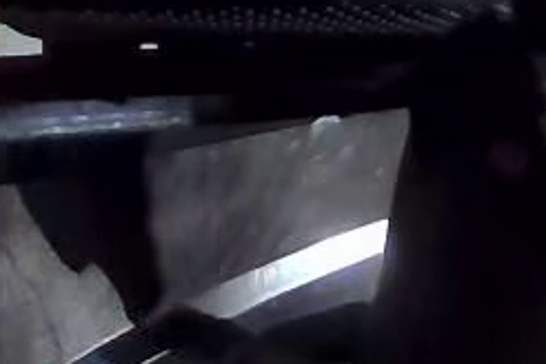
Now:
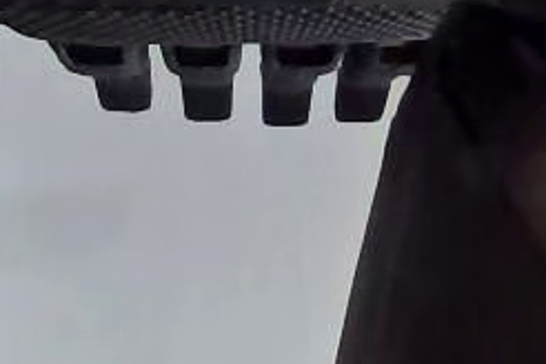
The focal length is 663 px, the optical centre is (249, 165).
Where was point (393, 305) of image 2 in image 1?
on the gripper
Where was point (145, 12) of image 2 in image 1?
on the gripper
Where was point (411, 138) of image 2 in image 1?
on the gripper
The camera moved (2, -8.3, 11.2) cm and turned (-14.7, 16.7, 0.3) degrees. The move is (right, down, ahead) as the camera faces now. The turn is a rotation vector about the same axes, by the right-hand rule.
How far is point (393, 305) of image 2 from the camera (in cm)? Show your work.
In image 1: it moves with the camera, so can't triangulate
Estimated depth ≈ 6.5 cm
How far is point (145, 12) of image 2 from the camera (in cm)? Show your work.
In image 1: it moves with the camera, so can't triangulate
Estimated depth ≈ 6.9 cm
